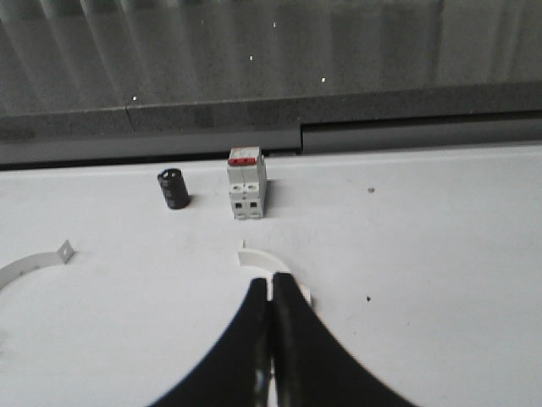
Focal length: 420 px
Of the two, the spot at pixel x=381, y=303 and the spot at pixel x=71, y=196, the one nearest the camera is the spot at pixel x=381, y=303.
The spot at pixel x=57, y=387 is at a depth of 35.3 centimeters.
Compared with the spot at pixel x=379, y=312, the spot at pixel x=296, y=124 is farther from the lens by 18.7 centimeters.
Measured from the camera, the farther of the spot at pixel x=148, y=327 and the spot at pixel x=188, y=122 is the spot at pixel x=188, y=122.
